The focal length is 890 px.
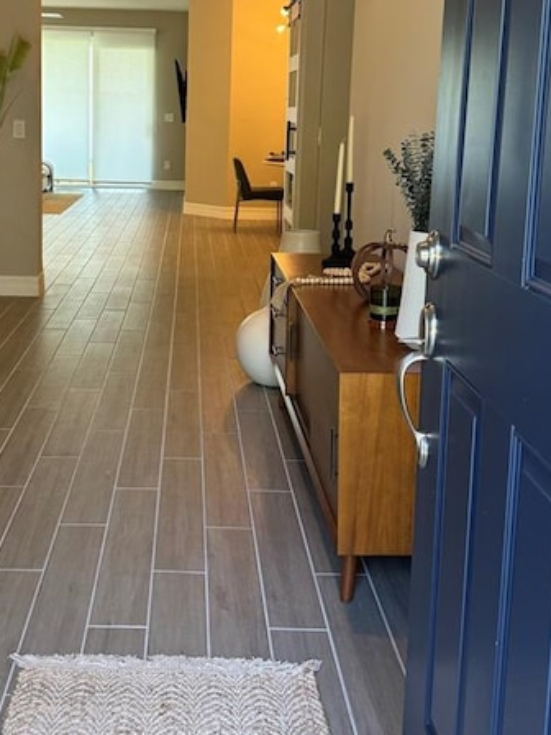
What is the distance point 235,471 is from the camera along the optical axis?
11.0 ft

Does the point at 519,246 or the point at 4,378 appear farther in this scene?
the point at 4,378

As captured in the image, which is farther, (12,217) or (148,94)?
(148,94)

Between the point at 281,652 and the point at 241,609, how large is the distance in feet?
0.68

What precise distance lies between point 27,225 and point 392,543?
14.0 ft

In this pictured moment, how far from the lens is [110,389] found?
13.9 ft

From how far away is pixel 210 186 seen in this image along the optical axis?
34.8ft

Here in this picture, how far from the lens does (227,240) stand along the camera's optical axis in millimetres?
8987

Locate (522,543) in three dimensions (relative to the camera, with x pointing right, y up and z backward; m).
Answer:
(0.30, -0.21, -1.17)

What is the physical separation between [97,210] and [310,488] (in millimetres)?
8568

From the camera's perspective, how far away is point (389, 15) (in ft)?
12.5

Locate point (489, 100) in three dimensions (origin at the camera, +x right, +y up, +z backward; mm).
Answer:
(300, 376, -1244)

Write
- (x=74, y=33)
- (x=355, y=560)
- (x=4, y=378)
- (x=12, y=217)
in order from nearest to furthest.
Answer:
(x=355, y=560) < (x=4, y=378) < (x=12, y=217) < (x=74, y=33)

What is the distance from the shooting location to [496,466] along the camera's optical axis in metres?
1.27

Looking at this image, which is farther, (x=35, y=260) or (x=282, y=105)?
(x=282, y=105)

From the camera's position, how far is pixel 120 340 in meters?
5.12

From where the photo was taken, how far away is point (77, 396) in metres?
4.12

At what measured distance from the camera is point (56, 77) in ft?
44.1

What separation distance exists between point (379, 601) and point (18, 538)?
1.09 m

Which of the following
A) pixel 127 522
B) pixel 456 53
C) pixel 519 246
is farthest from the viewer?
pixel 127 522

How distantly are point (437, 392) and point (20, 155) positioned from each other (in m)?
4.94

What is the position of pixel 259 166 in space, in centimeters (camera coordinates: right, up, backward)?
(-18, 243, -1055)

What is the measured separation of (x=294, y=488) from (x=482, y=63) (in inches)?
85.3
